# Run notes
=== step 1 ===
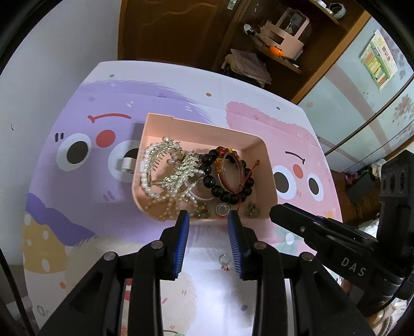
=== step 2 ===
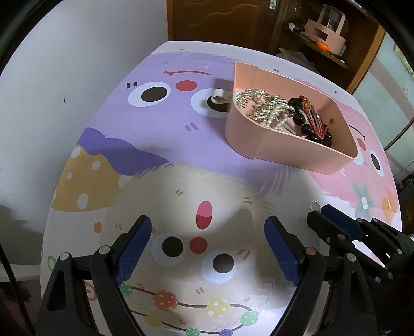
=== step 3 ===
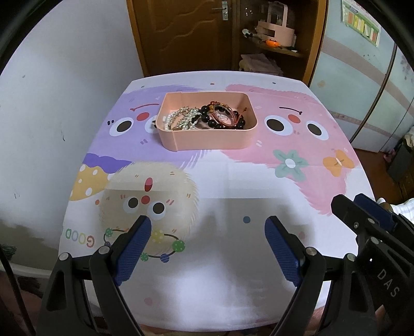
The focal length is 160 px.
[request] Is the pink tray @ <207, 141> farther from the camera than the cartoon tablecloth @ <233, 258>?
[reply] yep
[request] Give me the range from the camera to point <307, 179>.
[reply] 24.3 centimetres
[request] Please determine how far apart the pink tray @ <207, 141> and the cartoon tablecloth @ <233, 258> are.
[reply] 18.6 centimetres
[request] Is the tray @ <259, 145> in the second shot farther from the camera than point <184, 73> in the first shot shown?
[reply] nope
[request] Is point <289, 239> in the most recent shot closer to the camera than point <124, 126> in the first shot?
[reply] yep
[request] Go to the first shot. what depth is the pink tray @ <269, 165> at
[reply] 21.8 centimetres
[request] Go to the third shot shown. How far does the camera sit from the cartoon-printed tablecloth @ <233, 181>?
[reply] 24.7 centimetres
